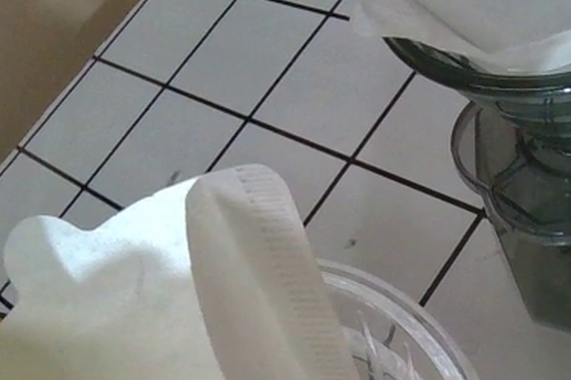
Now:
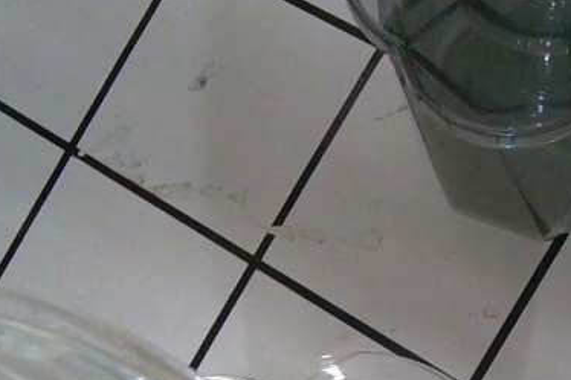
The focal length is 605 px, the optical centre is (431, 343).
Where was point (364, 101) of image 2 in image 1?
[467, 250]
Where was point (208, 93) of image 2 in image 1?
[356, 250]
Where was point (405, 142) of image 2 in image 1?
[497, 277]
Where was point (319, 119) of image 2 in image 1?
[434, 264]
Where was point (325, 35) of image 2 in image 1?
[441, 209]
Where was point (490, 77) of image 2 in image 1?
[547, 203]
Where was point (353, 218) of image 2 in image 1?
[457, 332]
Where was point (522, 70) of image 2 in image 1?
[570, 201]
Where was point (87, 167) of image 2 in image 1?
hidden
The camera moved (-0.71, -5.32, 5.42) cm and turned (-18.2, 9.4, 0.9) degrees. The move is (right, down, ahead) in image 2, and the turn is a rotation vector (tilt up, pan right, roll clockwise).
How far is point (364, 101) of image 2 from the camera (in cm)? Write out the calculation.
Match in image 1: (467, 250)
Lens distortion: small
Corrected for the turn = (467, 250) rotated by (18.2, -9.4, -0.9) degrees = (362, 34)
Parallax in y = 34 - 101 = -67 px
Pixels from centre = 34 - 343 = -309 px
Depth = (focal length * move down - pixels from centre * move ahead) / parallax = (605 * (-5.32) - (-309) * 5.42) / (-67) = (-3218.6 - (-1674.78)) / (-67) = -1543.82 / (-67) = 23.0 cm
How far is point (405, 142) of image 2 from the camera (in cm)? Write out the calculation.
Match in image 1: (497, 277)
Lens distortion: small
Corrected for the turn = (497, 277) rotated by (18.2, -9.4, -0.9) degrees = (395, 68)
Parallax in y = 68 - 142 = -74 px
Pixels from centre = 68 - 343 = -275 px
Depth = (focal length * move down - pixels from centre * move ahead) / parallax = (605 * (-5.32) - (-275) * 5.42) / (-74) = (-3218.6 - (-1490.5)) / (-74) = -1728.1 / (-74) = 23.4 cm
